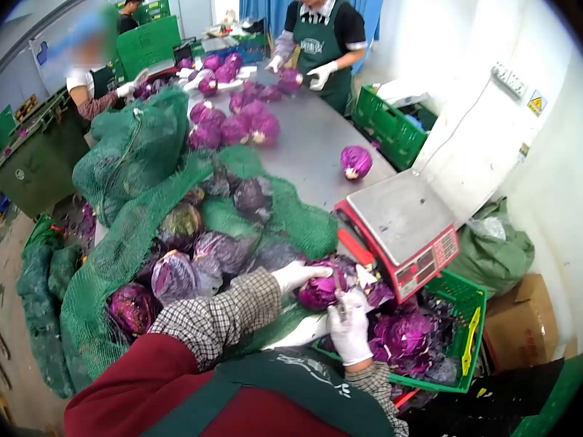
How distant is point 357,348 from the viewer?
34.0 centimetres

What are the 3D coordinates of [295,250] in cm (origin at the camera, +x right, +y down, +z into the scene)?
(0.9, 8.0, 56.1)

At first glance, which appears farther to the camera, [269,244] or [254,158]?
[254,158]

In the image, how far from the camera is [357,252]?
1.885 ft

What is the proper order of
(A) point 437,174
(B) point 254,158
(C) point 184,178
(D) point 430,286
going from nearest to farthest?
(C) point 184,178 → (B) point 254,158 → (D) point 430,286 → (A) point 437,174

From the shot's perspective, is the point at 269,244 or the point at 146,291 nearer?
the point at 146,291

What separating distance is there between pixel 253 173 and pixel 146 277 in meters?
0.421

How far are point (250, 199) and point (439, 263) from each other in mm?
557

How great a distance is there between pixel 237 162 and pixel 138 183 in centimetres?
29.5

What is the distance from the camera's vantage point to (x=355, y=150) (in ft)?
2.171

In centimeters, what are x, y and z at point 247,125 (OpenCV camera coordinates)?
(-15.6, -33.9, 75.4)

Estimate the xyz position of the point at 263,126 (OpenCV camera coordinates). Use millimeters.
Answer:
(-95, -327, 737)

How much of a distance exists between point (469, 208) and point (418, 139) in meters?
0.494

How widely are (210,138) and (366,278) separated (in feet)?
2.148

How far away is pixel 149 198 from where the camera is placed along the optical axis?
50.0 centimetres

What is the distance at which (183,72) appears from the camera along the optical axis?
1164mm

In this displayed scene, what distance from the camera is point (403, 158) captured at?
49.24 inches

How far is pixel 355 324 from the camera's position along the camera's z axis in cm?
35.5

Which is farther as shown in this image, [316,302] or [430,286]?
[430,286]

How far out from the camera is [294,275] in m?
0.409

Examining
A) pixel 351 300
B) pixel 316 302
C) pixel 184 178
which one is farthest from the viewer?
pixel 184 178

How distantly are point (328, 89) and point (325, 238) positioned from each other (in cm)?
93.9

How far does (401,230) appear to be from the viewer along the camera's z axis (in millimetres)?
506
